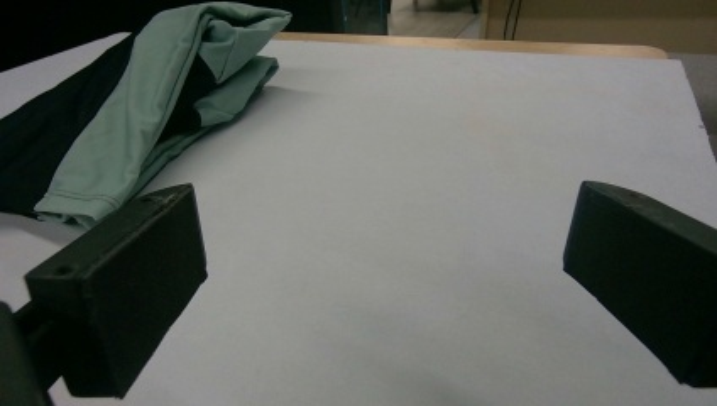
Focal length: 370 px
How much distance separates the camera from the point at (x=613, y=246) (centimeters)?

7.6 cm

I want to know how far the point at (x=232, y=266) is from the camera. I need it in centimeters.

19.2 cm

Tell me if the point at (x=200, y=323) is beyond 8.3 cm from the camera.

Yes

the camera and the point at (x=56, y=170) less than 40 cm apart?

Yes

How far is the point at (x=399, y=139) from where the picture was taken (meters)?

0.270 m

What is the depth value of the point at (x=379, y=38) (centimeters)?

53.7 cm

